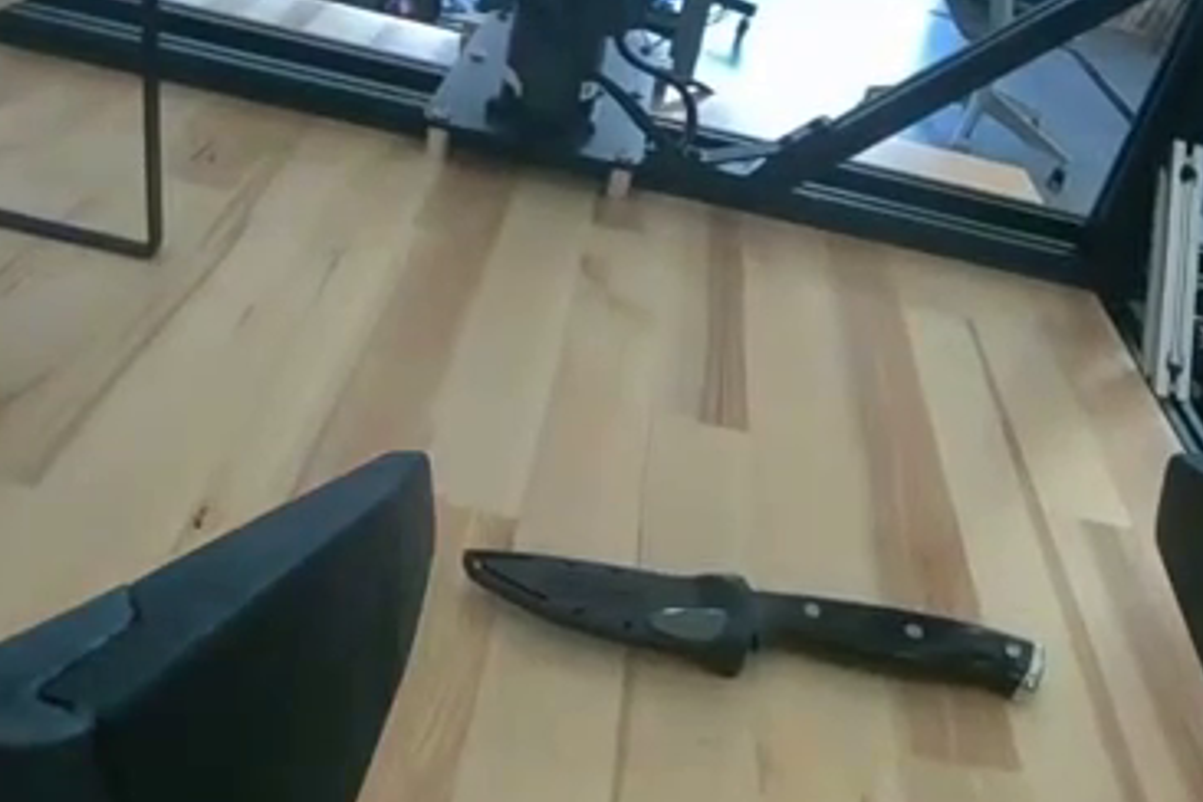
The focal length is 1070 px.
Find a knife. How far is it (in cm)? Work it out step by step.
Location: (701, 619)
Opposite edges: (502, 600), (1042, 659)
Size in the image = √((1042 − 502)² + (659 − 600)²) = 543 px
True size ≈ 18.6 cm
Distance from the camera = focal length × true size / size in the image = 1070 × 18.6 / 543 = 36.7 cm
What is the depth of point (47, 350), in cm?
39.8
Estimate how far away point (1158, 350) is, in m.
0.59
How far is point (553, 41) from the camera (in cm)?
60.0
